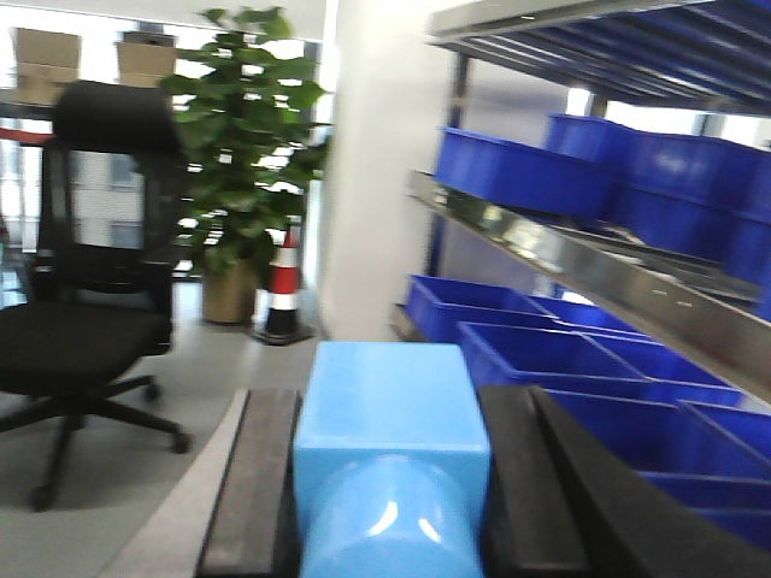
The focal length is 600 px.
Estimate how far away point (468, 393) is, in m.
0.104
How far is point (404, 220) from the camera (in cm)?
234.1
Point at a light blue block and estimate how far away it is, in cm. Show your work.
Position in the image: (392, 448)
Edge pixels: (294, 459), (488, 459)
Apparent size = 488 - 294 = 194 px
True size: about 2.9 cm
Distance from the camera = focal length * true size / apparent size = 600 * 2.9 / 194 = 9.0 cm
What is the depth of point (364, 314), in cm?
245.2
